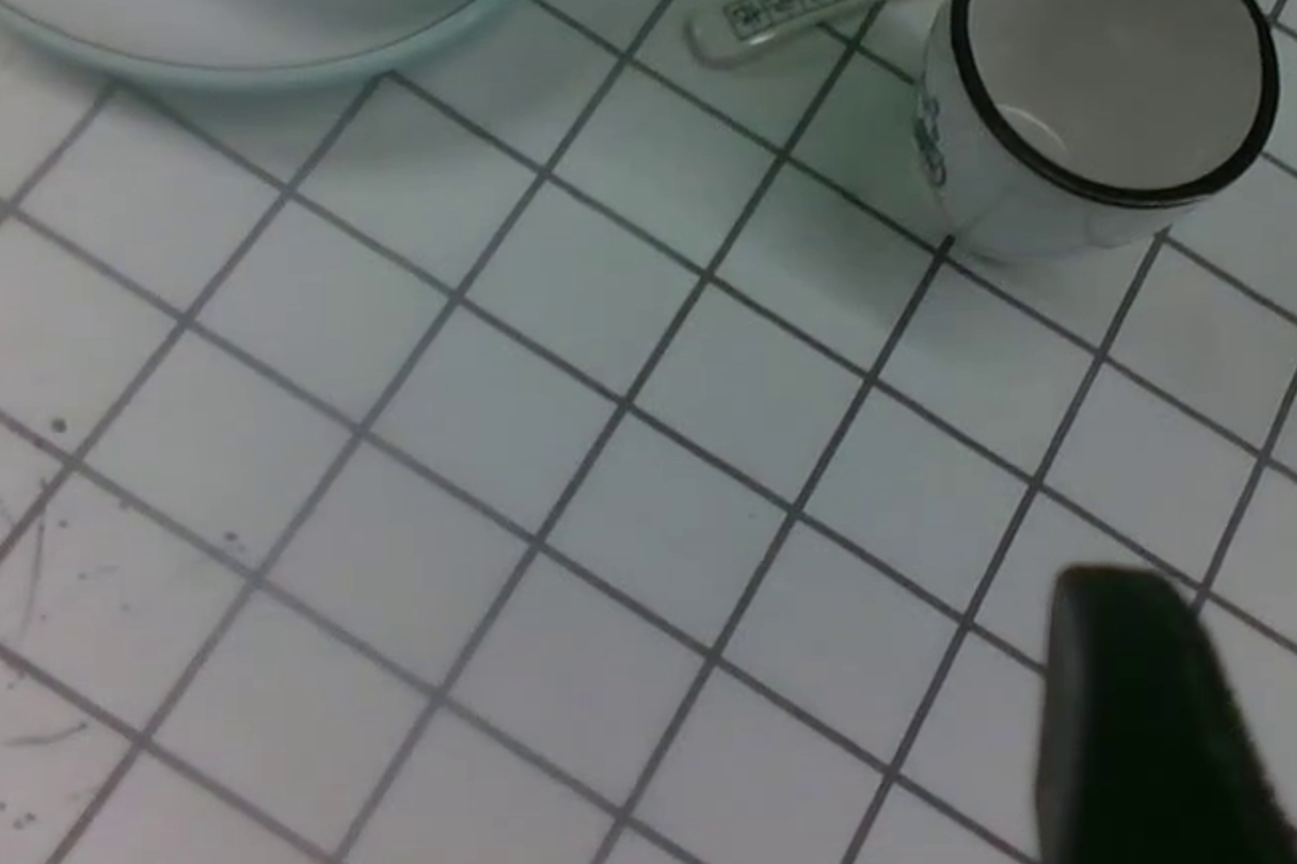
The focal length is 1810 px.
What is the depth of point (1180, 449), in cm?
46.8
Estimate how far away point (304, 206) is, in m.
0.441
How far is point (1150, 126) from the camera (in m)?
0.443
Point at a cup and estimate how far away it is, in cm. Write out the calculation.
Position in the image: (1094, 116)
Endpoints: (919, 99), (1274, 46)
Size in pixels = sqrt((1274 - 919)^2 + (99 - 46)^2) = 359 px
Real size ≈ 8.5 cm
Depth = focal length * real size / size in pixels = 1810 * 8.5 / 359 = 42.9 cm
